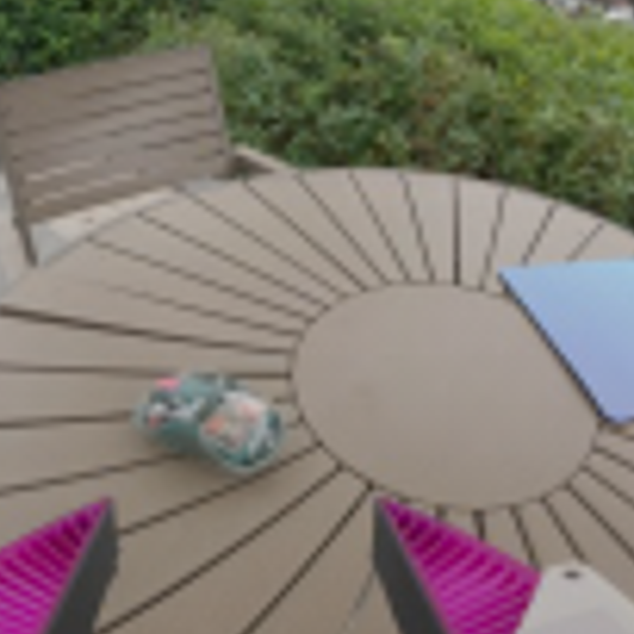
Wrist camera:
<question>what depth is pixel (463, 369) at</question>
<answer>41.1cm.</answer>
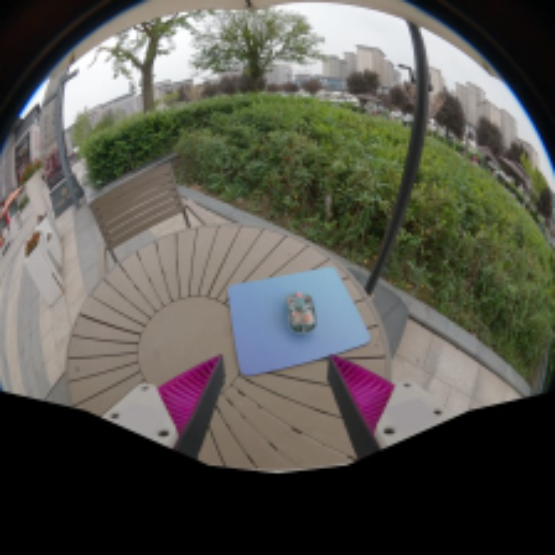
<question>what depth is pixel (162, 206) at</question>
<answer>95.5cm.</answer>
